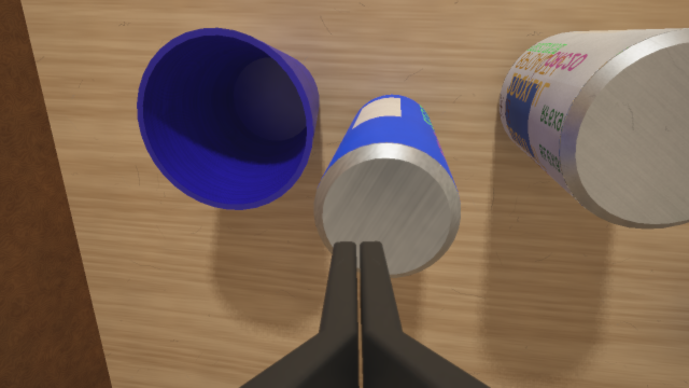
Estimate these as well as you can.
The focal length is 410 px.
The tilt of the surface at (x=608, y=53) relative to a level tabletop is 89°.
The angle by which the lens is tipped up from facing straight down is 22°.
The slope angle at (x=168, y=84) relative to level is 81°.
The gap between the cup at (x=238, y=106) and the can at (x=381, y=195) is 1.1 centimeters.
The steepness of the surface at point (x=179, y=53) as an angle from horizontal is 81°.
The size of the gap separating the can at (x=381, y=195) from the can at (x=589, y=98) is 4.1 centimeters.
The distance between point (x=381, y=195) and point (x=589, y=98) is 8.2 centimeters.
